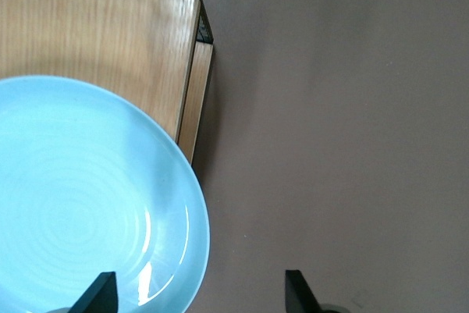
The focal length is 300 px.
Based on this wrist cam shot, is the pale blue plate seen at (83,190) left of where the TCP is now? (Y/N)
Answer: Y
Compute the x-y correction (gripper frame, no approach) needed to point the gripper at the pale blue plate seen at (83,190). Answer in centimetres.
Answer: Move the gripper 7.7 cm to the left and 4.2 cm up.
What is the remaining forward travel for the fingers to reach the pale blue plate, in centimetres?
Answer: Estimated 3.5 cm.
